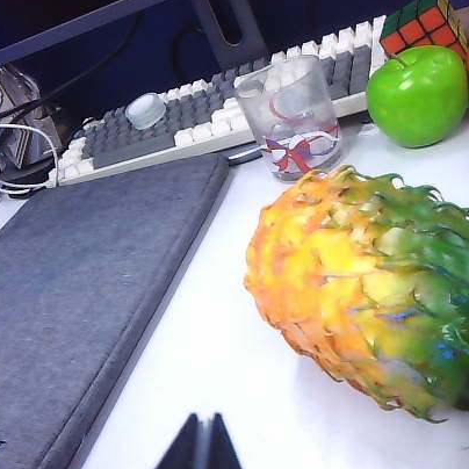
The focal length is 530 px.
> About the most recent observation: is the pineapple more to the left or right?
Right.
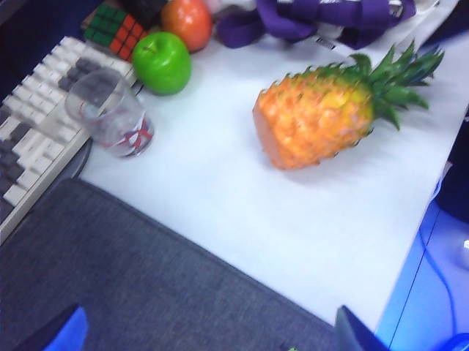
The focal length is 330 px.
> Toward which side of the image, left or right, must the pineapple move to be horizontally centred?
Left.
